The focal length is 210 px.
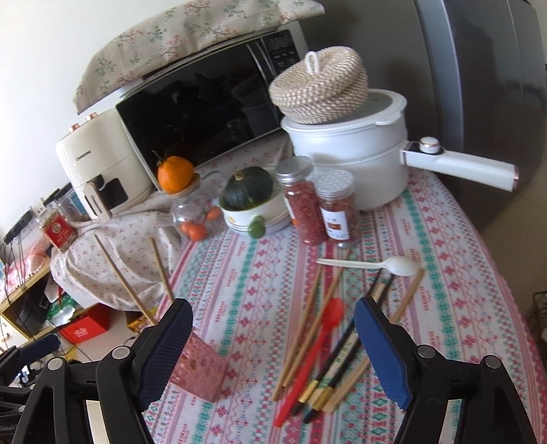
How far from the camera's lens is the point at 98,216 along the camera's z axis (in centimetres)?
55.1

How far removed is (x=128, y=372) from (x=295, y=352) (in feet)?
0.903

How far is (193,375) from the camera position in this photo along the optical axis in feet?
0.822

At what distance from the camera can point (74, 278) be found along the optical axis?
588 millimetres

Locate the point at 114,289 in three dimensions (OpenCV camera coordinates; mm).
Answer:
(-501, 187, 661)

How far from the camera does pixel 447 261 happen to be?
312mm

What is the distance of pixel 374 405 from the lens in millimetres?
212

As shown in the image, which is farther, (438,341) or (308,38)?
(308,38)

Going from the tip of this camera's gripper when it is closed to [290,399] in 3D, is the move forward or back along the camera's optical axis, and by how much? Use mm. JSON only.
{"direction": "forward", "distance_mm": 121}

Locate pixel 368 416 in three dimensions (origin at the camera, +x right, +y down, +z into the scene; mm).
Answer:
(102, 204, 206)

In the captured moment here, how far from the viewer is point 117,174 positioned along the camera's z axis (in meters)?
0.579

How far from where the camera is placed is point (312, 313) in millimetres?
342

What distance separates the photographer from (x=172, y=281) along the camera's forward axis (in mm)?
489

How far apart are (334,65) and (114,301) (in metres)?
0.843

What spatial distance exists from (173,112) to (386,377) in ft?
1.979

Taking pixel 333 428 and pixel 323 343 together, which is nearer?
pixel 333 428

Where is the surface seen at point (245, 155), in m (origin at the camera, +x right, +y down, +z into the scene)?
(-0.076, -0.197, 0.645)

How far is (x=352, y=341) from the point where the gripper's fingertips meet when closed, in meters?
0.209

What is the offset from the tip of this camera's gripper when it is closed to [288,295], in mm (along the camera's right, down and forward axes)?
(20, 65, 250)

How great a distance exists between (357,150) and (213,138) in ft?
1.184

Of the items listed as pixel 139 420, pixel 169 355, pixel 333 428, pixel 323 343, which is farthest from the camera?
pixel 323 343

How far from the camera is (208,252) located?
522 millimetres

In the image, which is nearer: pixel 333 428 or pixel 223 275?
pixel 333 428

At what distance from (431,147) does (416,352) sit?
381 mm

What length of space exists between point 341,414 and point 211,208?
509 millimetres

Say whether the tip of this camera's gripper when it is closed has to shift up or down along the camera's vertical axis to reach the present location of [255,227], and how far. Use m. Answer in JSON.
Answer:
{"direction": "up", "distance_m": 0.040}

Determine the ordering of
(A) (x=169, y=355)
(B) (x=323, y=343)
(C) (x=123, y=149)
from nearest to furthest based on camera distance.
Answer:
(A) (x=169, y=355)
(B) (x=323, y=343)
(C) (x=123, y=149)
